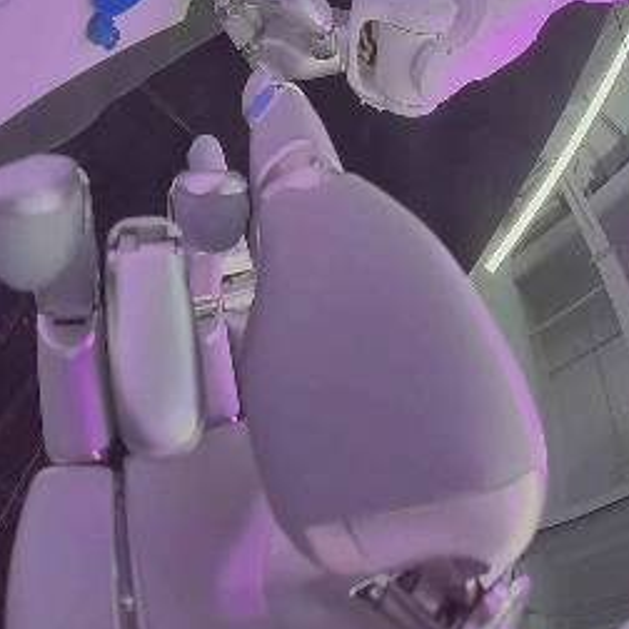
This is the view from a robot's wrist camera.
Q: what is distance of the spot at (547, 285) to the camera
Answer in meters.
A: 2.70 meters
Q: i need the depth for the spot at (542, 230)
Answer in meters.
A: 2.77 meters
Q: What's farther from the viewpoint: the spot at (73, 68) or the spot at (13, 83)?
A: the spot at (73, 68)
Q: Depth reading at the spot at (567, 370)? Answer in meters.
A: 2.54 meters
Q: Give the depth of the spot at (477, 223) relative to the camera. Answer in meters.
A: 1.22 meters
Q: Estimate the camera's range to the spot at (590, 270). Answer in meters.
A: 2.32 meters
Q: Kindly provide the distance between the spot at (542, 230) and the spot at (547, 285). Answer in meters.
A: 0.43 meters
